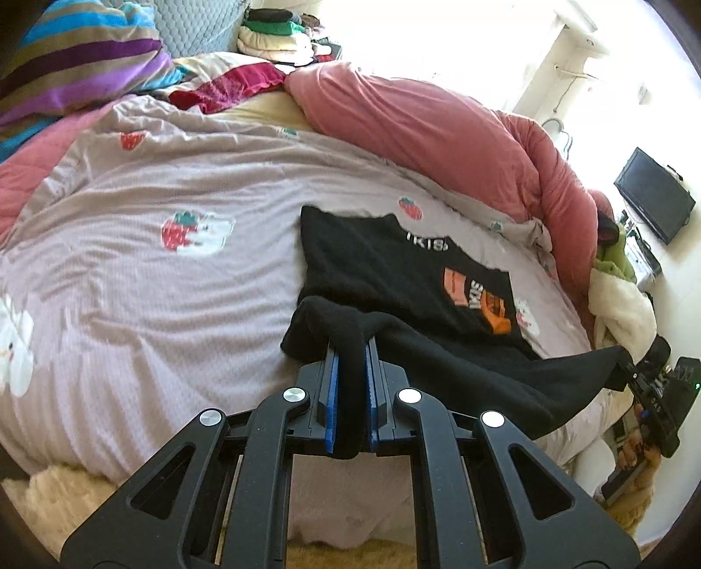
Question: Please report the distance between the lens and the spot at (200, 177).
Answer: Roughly 33.6 cm from the viewpoint.

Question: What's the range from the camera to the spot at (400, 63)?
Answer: The spot at (400, 63) sits about 212.3 cm away.

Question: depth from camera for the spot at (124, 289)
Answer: That's 20.2 cm.

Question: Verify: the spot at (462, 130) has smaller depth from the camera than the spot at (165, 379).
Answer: No.

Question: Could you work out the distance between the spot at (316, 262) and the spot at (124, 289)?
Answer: They're about 21.9 cm apart.

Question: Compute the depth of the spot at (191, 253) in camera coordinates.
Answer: 27.3 cm.

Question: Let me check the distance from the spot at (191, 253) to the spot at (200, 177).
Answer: It's about 14.1 cm.

